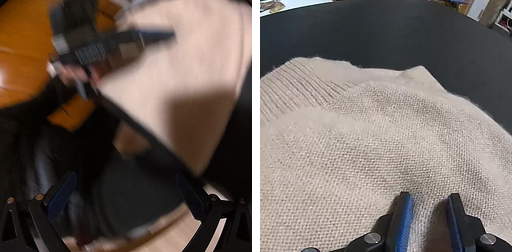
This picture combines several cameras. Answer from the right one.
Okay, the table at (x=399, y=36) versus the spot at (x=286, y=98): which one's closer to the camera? the spot at (x=286, y=98)
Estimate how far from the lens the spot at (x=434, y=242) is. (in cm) 10 centimeters
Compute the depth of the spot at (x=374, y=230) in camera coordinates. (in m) 0.09 meters
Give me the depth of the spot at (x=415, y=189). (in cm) 12 centimeters
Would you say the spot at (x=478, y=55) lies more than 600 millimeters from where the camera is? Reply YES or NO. NO
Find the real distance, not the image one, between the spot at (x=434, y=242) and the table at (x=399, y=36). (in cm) 32 centimeters
